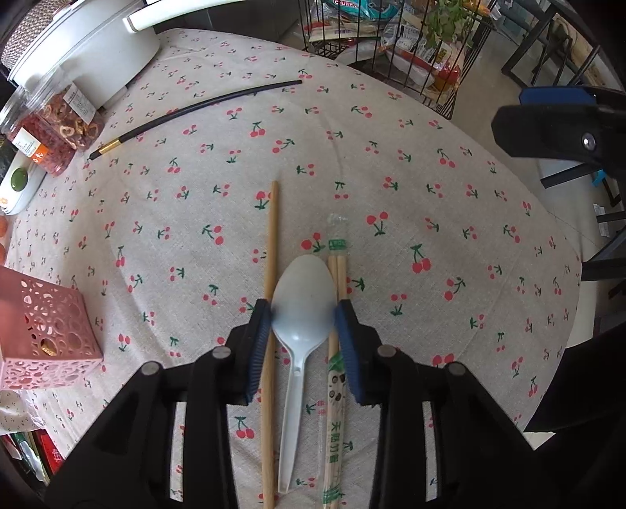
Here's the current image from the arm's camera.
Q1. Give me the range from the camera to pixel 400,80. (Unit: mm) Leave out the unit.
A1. 300

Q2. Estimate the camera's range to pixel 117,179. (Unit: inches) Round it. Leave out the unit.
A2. 7

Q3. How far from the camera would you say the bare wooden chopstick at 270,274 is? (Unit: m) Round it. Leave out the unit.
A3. 0.14

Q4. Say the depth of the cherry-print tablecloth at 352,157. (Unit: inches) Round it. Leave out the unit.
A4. 6

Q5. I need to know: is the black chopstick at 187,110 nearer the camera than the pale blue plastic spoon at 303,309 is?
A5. no

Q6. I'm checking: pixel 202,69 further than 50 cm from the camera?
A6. no

